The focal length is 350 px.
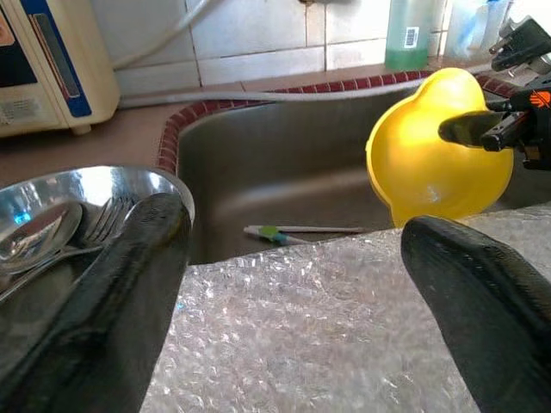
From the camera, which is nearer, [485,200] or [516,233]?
[516,233]

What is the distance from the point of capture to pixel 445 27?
0.533 metres

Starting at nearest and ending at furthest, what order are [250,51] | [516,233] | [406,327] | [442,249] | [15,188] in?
1. [442,249]
2. [406,327]
3. [516,233]
4. [15,188]
5. [250,51]

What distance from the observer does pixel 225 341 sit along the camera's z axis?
0.415 feet

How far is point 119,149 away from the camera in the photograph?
1.130ft

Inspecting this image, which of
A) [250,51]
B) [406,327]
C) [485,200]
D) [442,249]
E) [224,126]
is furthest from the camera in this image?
[250,51]

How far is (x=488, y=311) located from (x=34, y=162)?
1.256 feet

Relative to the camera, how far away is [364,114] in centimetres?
48.3

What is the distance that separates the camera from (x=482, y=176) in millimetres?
276

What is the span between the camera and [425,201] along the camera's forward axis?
29.0cm

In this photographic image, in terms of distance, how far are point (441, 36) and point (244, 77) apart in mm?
319

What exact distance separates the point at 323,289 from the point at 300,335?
0.90 inches

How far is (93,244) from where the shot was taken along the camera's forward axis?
0.713 feet

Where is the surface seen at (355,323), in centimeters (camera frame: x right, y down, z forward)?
(3.0, 4.4, 12.9)

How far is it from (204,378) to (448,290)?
0.274 ft

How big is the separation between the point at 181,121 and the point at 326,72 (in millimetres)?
248

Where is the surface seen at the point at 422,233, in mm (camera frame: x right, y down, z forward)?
(39, 8, 93)

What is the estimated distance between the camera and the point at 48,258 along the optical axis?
0.654 ft

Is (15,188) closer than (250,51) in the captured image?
Yes

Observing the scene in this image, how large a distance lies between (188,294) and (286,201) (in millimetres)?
376

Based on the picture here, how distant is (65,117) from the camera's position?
33.5cm

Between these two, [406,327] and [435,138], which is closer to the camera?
[406,327]

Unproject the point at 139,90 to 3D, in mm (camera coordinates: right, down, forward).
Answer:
(-195, -162, 491)
